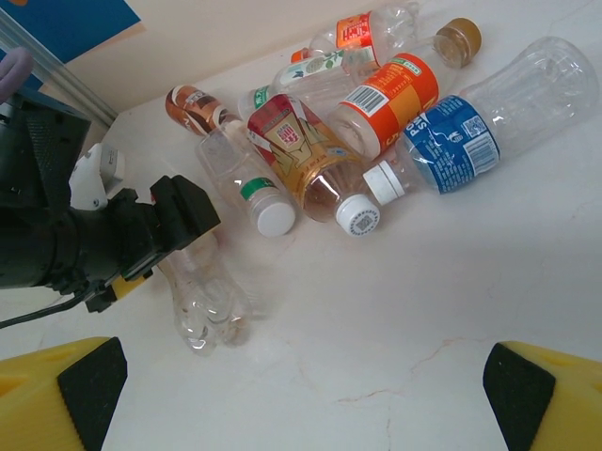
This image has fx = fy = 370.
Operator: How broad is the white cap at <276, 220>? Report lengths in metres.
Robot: 0.039
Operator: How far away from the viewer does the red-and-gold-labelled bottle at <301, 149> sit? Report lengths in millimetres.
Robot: 313
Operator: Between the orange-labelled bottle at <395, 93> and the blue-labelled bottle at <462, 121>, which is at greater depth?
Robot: orange-labelled bottle
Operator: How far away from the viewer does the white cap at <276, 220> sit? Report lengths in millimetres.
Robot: 333
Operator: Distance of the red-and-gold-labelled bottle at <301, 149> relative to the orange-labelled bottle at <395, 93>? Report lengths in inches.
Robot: 3.6
